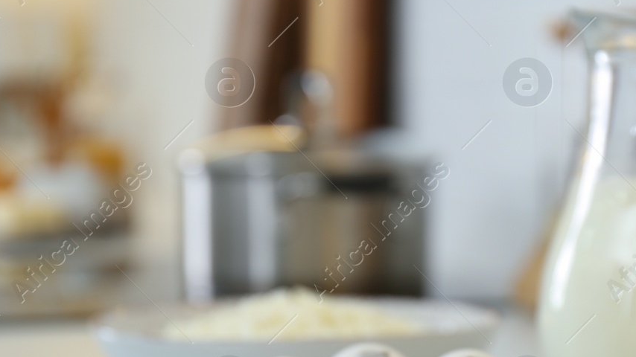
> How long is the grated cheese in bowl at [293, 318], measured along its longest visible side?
0.5 feet
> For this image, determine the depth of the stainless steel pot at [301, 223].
4.7 feet
